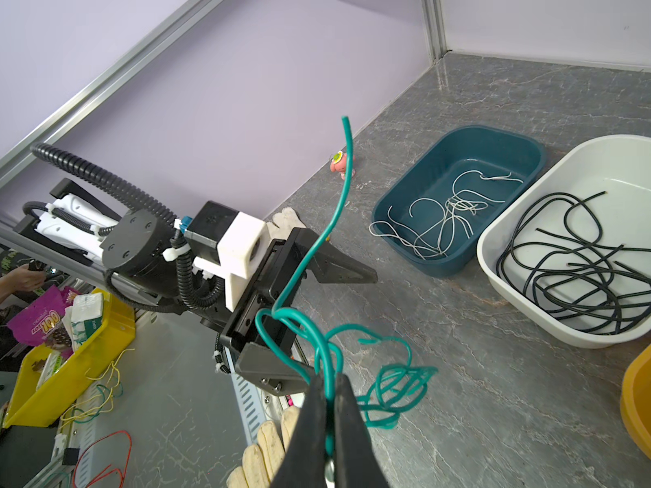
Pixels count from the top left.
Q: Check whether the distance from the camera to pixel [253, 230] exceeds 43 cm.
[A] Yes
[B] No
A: B
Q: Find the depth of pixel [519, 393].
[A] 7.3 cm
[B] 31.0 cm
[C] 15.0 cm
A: B
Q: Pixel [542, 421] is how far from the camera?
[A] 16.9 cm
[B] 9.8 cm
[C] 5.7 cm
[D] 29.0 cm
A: D
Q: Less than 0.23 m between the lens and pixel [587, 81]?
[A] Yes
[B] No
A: B
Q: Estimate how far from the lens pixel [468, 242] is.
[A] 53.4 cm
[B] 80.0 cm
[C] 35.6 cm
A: C
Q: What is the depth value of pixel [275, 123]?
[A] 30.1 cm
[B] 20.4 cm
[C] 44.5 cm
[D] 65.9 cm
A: D
